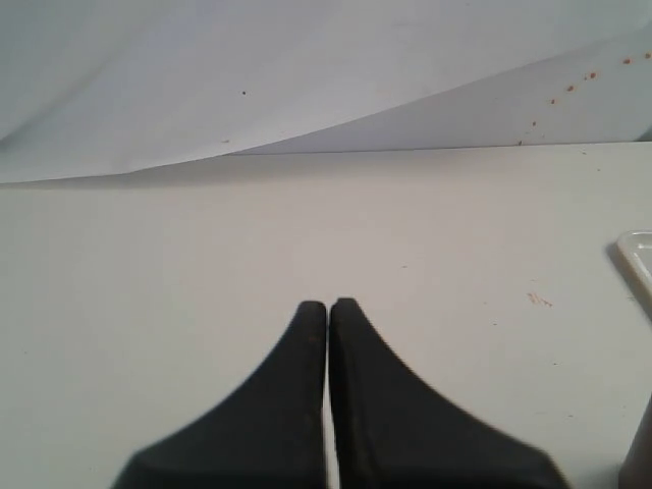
How far into the scene is the white tray @ (x=638, y=256), counting from the camera (inches)? Tell me briefly.

The white tray @ (x=638, y=256) is at a depth of 17.5 inches.

please estimate depth for the spot at (x=545, y=123)
Measure in inches. Use a full sentence.

From where the picture was taken, the spot at (x=545, y=123) is about 25.1 inches away.

Range to the spot at (x=511, y=310) (inches)? Use a full sentence.

The distance between the camera and the spot at (x=511, y=310) comes out to 15.7 inches.

